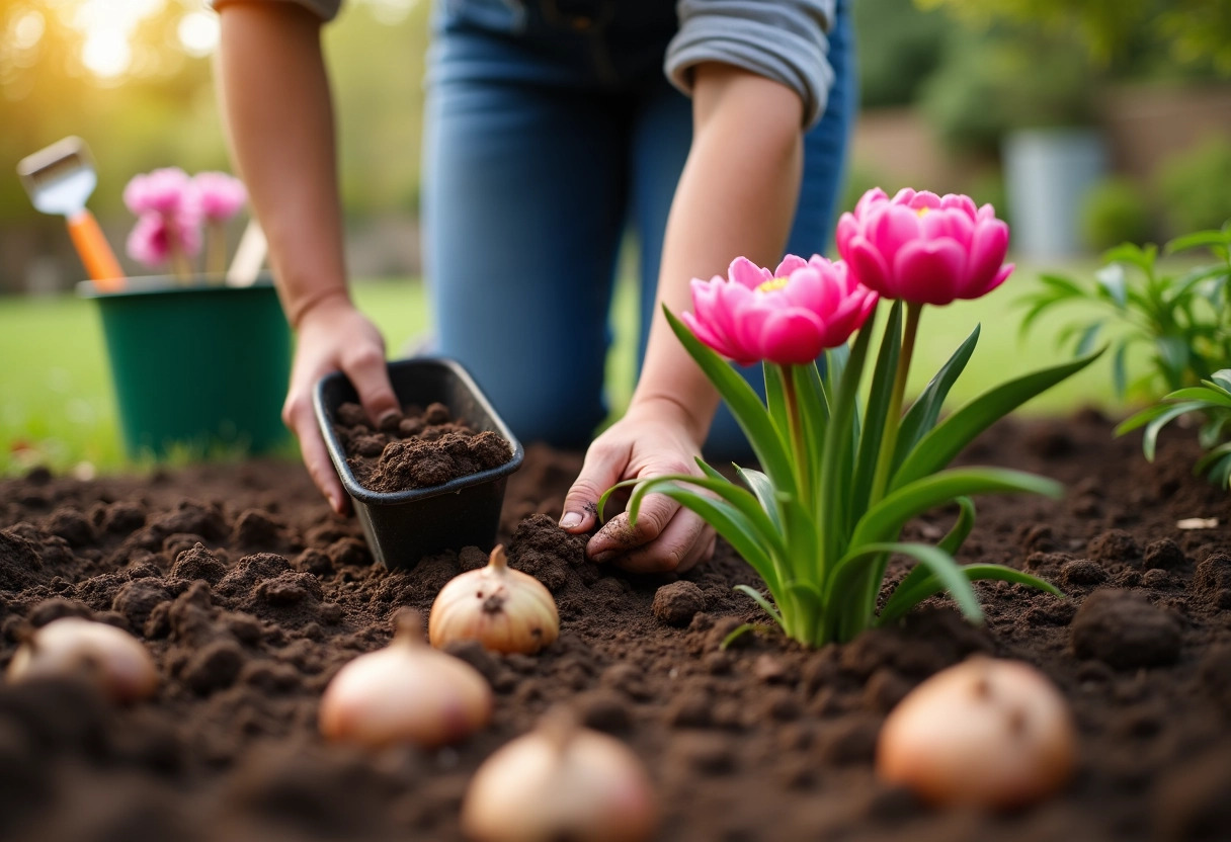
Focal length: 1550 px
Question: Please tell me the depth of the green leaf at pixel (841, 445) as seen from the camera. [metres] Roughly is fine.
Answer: 0.90 metres

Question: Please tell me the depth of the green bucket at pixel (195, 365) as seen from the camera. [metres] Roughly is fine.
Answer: 1.64 metres

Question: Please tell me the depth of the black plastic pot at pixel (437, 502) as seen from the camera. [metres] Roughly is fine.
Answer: 1.07 metres

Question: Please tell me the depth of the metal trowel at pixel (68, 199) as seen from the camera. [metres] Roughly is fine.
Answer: 1.77 metres

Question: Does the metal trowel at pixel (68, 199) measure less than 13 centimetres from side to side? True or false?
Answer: true

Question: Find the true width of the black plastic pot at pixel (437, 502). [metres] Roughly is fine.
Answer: 0.13 metres

